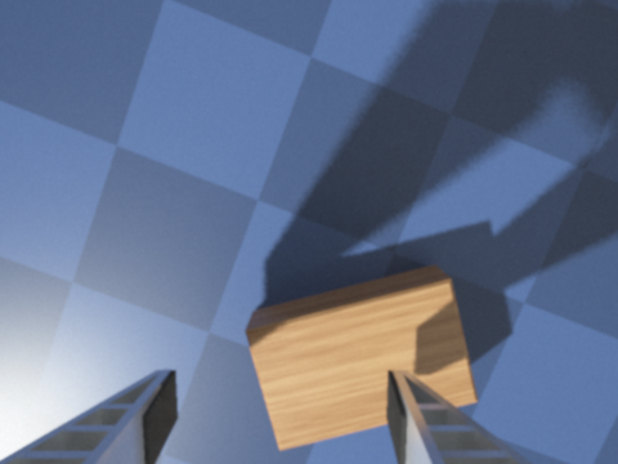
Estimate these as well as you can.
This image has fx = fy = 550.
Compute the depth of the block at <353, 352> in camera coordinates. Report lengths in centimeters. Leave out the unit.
17.5

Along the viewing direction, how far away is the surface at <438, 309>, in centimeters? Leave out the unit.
17.2

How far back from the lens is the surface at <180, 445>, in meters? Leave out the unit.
0.206

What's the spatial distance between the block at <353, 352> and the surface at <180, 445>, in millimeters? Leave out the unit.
82

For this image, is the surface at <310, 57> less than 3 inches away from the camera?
no

